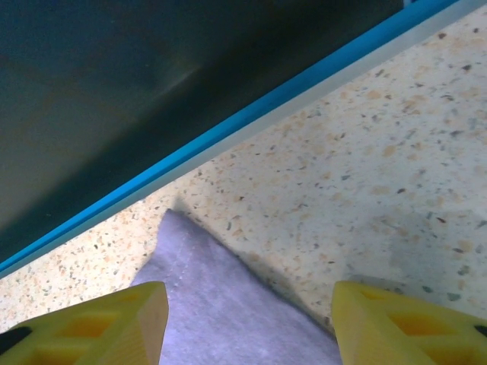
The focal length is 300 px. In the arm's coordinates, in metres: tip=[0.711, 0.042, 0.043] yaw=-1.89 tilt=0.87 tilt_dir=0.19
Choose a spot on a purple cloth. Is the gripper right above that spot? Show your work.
Purple cloth: at (229, 319)
Going straight down, the gripper lands at: (275, 291)
Error right in the image: about -0.021 m
Error up in the image: about -0.011 m
Image right, in the arm's axes = (cos(yaw), sin(yaw)) = (cos(-1.89), sin(-1.89)) = (-0.314, -0.949)
Image up, in the arm's axes = (-sin(yaw), cos(yaw)) = (0.949, -0.314)
Move = error right * image right + error up * image up = -0.021 * (-0.314, -0.949) + (-0.011) * (0.949, -0.314) = (-0.004, 0.023) m
Goal = tip + move = (0.711, 0.042) + (-0.004, 0.023) = (0.707, 0.065) m
Length of the move = sqrt((-0.004)^2 + 0.023^2) = 0.023 m
Lined up (within 0.02 m)? 0.023 >= 0.02, so no
